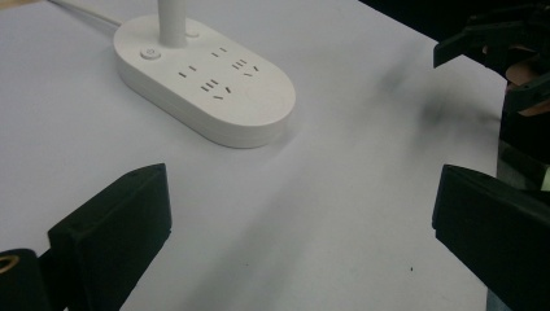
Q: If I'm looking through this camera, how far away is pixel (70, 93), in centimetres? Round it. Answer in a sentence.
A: The camera is 24 cm from pixel (70, 93).
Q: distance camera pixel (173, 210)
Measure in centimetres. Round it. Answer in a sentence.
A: It's 20 cm away.
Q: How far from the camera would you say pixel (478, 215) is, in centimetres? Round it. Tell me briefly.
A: Close to 7 cm.
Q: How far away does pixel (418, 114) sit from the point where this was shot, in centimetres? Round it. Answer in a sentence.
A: It's roughly 34 cm from the lens.
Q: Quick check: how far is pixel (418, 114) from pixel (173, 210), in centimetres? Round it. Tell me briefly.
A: About 30 cm.
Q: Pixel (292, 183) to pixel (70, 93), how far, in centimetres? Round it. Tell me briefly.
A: 20 cm
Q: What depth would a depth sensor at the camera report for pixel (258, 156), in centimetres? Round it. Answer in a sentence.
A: That's 24 cm.
